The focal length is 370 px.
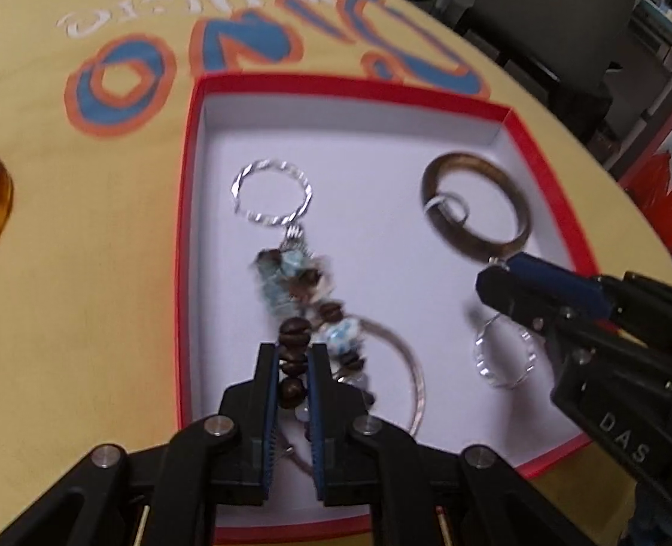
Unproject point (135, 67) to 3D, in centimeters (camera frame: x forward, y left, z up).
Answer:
(19.9, 13.6, 14.3)

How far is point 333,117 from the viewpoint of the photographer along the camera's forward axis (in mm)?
201

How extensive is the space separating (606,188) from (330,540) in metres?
0.377

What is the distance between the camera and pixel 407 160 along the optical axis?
21.3cm

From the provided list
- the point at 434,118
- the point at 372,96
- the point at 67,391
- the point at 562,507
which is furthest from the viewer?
the point at 434,118

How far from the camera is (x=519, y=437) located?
15.3cm

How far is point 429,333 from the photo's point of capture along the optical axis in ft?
0.546

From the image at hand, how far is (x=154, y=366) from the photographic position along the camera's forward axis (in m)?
0.126

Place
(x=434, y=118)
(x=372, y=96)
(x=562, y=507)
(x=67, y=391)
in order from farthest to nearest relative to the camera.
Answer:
(x=434, y=118) > (x=372, y=96) > (x=562, y=507) > (x=67, y=391)

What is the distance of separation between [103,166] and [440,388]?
7.83 inches

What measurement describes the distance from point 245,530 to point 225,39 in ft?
0.953

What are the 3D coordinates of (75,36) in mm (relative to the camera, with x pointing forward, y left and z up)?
(206, 217, 203)

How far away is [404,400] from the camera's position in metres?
0.149

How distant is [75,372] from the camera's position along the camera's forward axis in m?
0.113

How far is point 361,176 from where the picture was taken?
0.651 ft

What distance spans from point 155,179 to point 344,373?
12.9 centimetres

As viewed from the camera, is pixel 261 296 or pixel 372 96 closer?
pixel 261 296

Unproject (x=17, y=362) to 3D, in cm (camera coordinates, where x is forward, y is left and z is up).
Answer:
(10.5, 12.8, -3.9)

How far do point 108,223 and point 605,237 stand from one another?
345mm

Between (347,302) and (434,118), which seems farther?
(434,118)

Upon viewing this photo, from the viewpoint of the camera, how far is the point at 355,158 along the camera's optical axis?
0.667 feet

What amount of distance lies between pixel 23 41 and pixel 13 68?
6.4cm
